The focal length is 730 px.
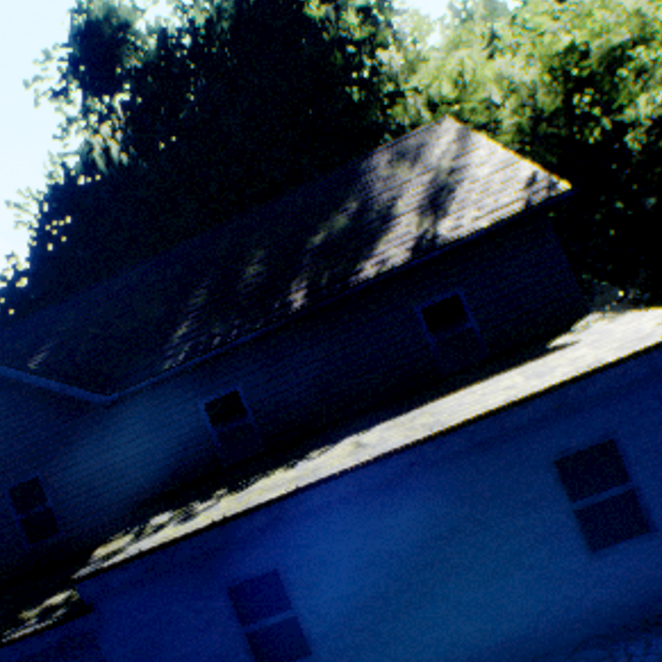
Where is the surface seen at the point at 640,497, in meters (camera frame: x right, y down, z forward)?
(4.20, 2.37, 10.53)

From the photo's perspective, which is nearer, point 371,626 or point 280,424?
point 371,626

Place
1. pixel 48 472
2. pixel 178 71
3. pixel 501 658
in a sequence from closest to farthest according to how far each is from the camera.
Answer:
pixel 501 658
pixel 48 472
pixel 178 71

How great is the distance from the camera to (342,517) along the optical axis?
10.5 metres

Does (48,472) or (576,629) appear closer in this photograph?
(576,629)

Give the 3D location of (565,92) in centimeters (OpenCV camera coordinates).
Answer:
(721, -723, 2701)

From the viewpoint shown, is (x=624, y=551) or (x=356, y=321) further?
(x=356, y=321)

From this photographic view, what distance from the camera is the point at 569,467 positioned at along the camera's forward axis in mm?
10940

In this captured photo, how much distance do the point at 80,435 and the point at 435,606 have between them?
920cm

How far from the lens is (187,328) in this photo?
17.0m

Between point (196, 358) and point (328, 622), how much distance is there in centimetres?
713

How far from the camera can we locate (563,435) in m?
10.7

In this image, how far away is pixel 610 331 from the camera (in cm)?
1310

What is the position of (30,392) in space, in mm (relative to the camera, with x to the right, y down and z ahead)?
(-6884, 1379, 15954)

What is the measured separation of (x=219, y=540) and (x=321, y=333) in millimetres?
6585

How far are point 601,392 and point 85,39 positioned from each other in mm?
28325

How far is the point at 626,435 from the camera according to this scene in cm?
1065

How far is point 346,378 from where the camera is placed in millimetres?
15898

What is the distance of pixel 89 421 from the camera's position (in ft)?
51.9

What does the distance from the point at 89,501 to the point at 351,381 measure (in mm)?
6406

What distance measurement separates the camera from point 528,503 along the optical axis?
1049 centimetres

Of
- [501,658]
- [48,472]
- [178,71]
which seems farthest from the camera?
[178,71]

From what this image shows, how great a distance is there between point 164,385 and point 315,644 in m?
7.58
